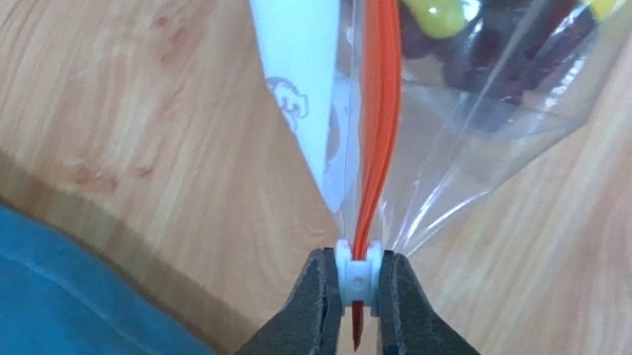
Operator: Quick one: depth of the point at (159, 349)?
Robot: 306 mm
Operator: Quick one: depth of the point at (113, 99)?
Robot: 367 mm
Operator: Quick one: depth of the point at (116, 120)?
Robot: 367 mm
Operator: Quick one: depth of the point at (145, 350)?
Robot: 304 mm
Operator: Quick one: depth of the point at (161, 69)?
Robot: 358 mm
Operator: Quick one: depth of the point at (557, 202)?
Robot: 312 mm
